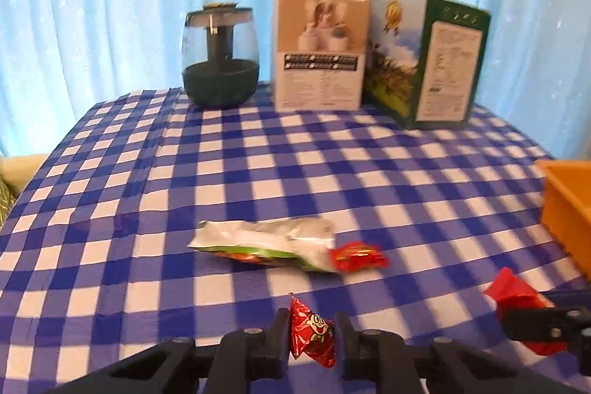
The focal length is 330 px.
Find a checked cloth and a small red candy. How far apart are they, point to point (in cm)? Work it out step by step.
Checked cloth: at (94, 275), depth ≈ 22.6 cm
Small red candy: at (356, 255), depth ≈ 24.2 cm
Difference across the image ≈ 21.3 cm
Depth difference = 24.2 − 22.6 = 1.6 cm
Straight-line distance = √(difference across the image² + depth difference²) = √(21.3² + 1.6²) = 21.4 cm
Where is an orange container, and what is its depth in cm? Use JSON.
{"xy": [585, 193], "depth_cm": 33.3}
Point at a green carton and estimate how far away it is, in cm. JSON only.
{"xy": [427, 42], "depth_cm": 36.0}
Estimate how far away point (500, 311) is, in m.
0.164
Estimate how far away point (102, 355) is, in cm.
17.9
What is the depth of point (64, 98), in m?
0.699
